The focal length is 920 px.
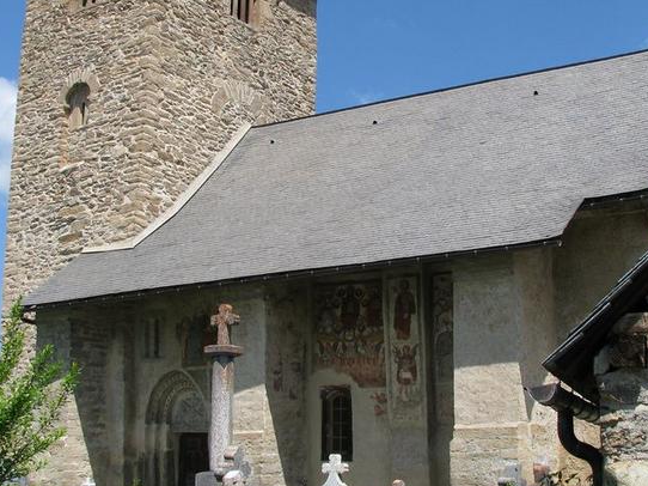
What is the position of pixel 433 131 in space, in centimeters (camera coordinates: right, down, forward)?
(202, -207, 1699)

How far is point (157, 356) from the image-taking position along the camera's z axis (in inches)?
651

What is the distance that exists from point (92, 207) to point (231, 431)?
8574 millimetres

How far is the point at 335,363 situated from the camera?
14.6 metres

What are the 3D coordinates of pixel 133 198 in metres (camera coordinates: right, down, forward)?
(-3.87, -0.91, 18.86)

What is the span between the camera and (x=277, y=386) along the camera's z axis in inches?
561

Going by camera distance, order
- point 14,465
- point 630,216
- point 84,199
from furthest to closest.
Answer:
1. point 84,199
2. point 630,216
3. point 14,465

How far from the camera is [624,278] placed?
6.05 m

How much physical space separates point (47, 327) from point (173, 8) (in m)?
7.83

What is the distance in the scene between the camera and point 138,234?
1864cm

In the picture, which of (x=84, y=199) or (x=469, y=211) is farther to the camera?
(x=84, y=199)

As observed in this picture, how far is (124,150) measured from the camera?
19.4m

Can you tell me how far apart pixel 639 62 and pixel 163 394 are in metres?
10.2

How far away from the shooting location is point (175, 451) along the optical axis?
16.8 meters

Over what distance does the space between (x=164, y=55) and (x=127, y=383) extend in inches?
291

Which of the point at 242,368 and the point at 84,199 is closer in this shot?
the point at 242,368

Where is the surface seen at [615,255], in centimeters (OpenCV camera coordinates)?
(403, 17, 1263)

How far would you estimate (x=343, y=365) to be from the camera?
47.6 feet

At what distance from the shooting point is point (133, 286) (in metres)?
15.3

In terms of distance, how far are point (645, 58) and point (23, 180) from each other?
44.9 feet

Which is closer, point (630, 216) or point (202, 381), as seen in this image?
point (630, 216)

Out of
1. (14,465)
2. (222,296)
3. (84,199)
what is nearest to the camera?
(14,465)

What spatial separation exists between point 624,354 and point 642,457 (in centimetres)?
67
